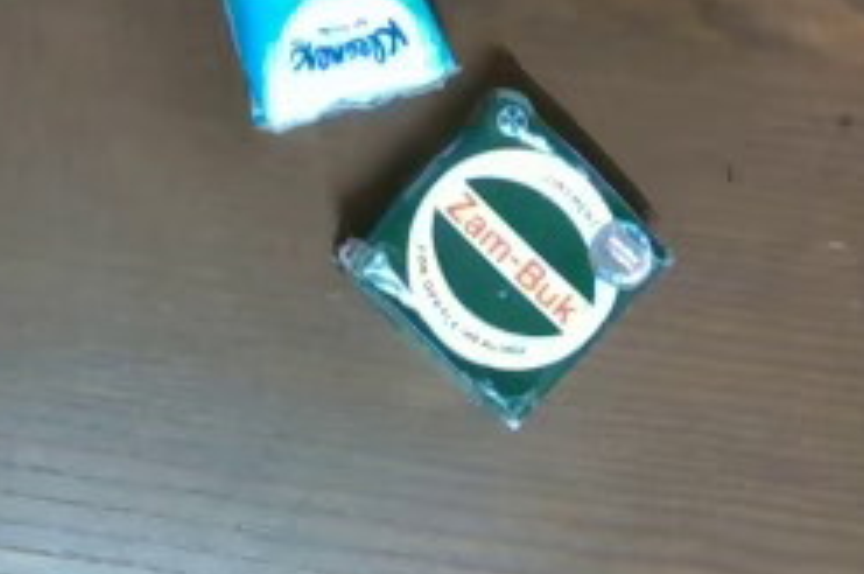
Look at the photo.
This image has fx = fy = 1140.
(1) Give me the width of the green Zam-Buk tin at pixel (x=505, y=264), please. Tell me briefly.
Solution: That'd be about 60 mm.
